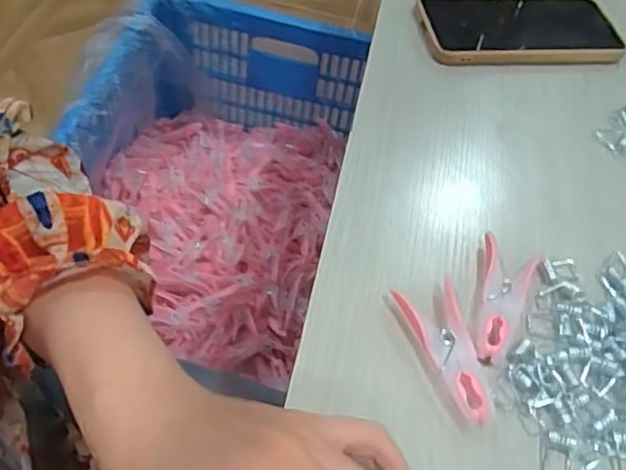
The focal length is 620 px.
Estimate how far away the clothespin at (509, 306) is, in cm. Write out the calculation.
Edge pixels: (487, 232), (494, 363)
Actual span ≈ 7.2 cm
Span in the image = √((494 − 487)² + (363 − 232)²) = 131 px
Depth = focal length × actual span / span in the image = 620 × 7.2 / 131 = 34.1 cm
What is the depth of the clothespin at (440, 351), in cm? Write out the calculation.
Edge pixels: (390, 290), (485, 420)
Actual span ≈ 8.2 cm
Span in the image = √((485 − 390)² + (420 − 290)²) = 161 px
Depth = focal length × actual span / span in the image = 620 × 8.2 / 161 = 31.6 cm
